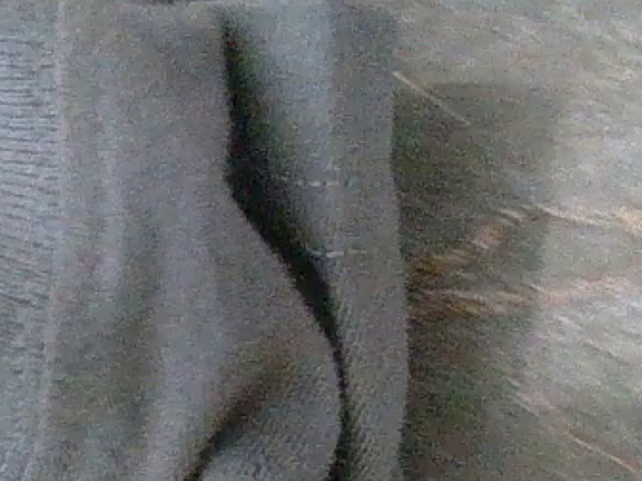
Operator: How far into the scene is the spot at pixel (501, 140), counting from the camera in mm?
Robot: 93
Operator: Does the spot at pixel (369, 212) lie beyond 40 millimeters of the camera?
Robot: yes
Operator: Measure the spot at pixel (102, 197) to the spot at pixel (369, 212), straight line. Give it in mm.
Robot: 29
Operator: how far the spot at pixel (239, 315) from the spot at pixel (522, 176)
Give it in mm.
Robot: 38
Operator: Distance from camera to the spot at pixel (239, 315): does it exceed 30 millimeters?
Robot: yes
Operator: Using depth, how far is the spot at pixel (130, 199) from the spot at pixel (616, 96) in mm?
Robot: 53
Operator: How far away from the viewer does the spot at pixel (616, 96) sit in mm?
Robot: 87
